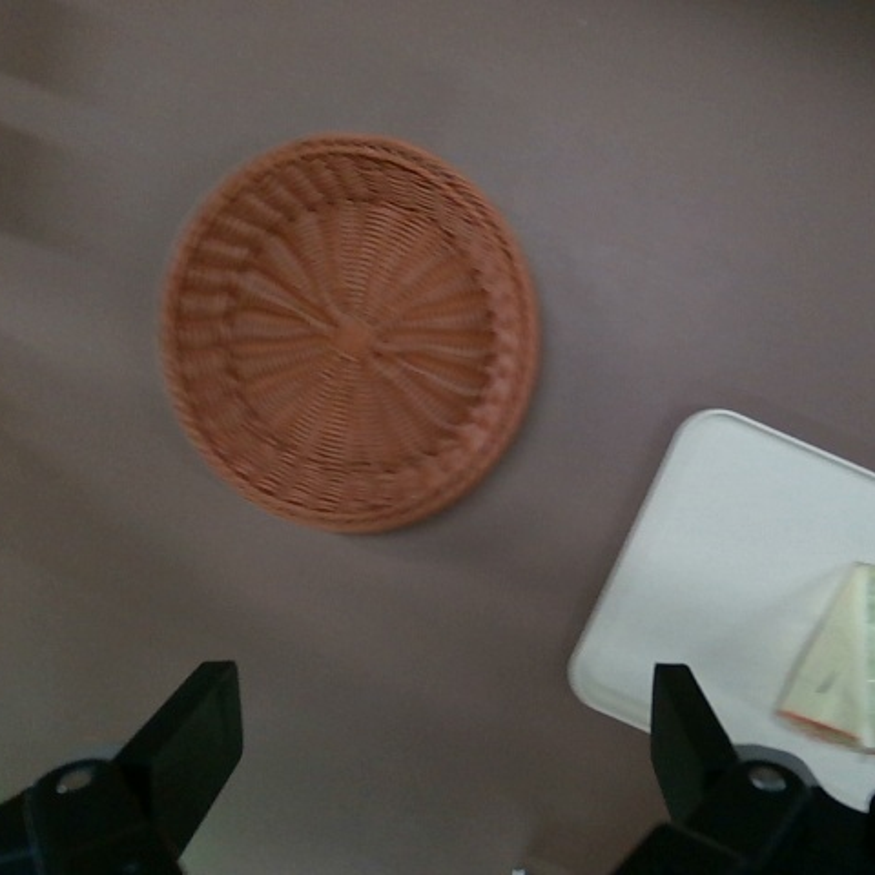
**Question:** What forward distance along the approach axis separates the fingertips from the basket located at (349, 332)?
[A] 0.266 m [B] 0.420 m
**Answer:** B

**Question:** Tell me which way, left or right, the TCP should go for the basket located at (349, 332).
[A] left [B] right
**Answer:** A

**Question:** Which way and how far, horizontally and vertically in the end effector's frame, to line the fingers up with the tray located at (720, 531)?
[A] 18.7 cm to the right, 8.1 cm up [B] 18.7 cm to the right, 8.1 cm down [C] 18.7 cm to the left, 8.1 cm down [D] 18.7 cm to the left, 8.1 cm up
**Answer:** B

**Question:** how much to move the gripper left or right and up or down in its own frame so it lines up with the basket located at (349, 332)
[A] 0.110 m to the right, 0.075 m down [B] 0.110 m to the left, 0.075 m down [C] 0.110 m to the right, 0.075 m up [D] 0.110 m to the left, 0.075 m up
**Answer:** D

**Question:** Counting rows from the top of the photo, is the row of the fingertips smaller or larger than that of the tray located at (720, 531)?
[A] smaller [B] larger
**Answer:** B

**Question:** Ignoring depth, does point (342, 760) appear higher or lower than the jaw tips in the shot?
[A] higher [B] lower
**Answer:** B

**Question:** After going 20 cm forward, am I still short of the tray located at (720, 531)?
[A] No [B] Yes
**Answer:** B

